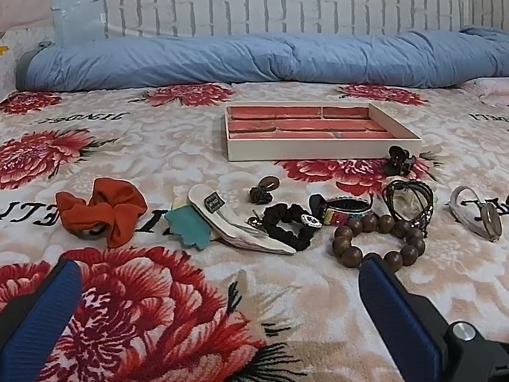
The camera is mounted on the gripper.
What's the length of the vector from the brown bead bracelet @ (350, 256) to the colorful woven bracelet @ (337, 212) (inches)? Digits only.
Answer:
2.8
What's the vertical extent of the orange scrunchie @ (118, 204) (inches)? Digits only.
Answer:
1.6
